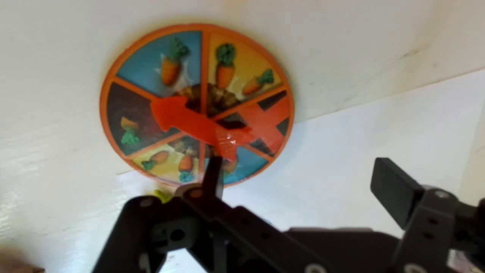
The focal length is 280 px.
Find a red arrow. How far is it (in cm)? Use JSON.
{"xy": [174, 116], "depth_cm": 14.0}
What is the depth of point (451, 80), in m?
0.15
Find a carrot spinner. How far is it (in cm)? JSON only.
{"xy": [177, 48], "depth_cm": 12.2}
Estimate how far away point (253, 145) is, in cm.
15.6
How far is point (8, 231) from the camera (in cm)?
17.3
